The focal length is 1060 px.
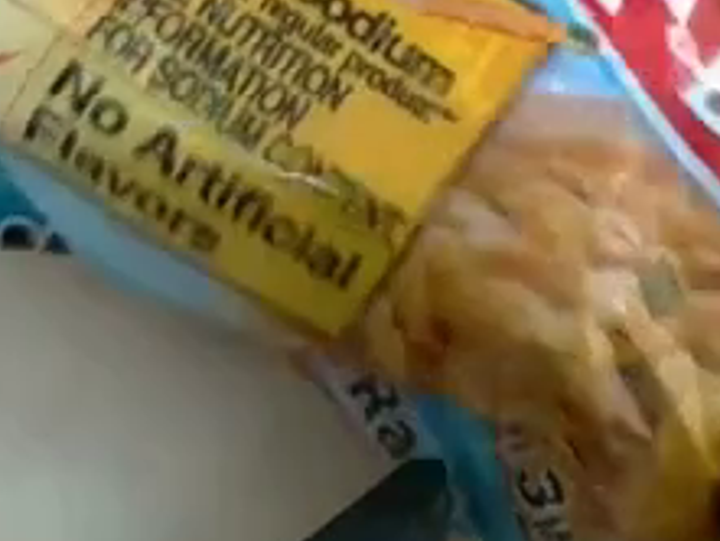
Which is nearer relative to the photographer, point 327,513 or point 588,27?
point 588,27

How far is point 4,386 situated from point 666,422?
70 mm

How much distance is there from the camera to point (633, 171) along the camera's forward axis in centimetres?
9.2

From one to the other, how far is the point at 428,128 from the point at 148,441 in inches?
1.90

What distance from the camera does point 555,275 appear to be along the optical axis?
8.9 cm

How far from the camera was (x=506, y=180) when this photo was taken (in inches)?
3.59

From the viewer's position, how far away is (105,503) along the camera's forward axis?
115 mm

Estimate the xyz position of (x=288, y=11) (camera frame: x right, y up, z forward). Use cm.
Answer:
(-0.6, 2.2, 9.4)

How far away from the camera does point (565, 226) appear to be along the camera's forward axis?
0.090m

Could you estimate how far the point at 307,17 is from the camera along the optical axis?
9.4cm

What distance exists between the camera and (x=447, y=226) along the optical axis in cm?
9.0

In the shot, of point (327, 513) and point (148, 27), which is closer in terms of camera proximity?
point (148, 27)

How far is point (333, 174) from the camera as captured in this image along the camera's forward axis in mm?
92

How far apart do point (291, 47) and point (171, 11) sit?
1.1cm

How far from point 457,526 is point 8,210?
55 millimetres

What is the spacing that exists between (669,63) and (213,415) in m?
0.060

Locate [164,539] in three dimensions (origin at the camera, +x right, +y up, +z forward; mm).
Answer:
(-20, -29, 114)

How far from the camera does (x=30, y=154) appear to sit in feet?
0.307

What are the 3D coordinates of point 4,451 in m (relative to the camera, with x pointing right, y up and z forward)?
(-0.036, -0.019, 0.116)
